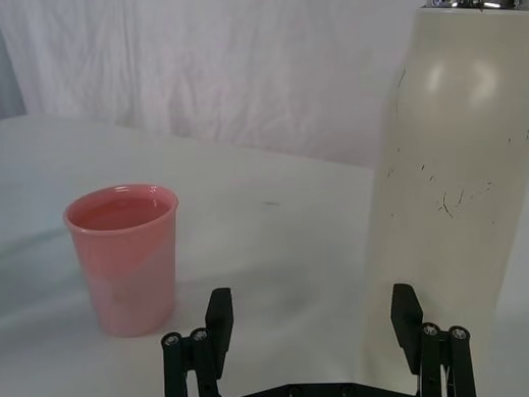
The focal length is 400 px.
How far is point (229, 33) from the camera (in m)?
0.656
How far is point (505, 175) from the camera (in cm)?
15.2
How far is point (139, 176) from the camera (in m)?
0.528
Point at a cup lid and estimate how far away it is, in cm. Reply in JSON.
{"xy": [125, 255], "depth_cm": 23.6}
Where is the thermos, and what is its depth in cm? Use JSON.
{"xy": [459, 167], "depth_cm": 15.2}
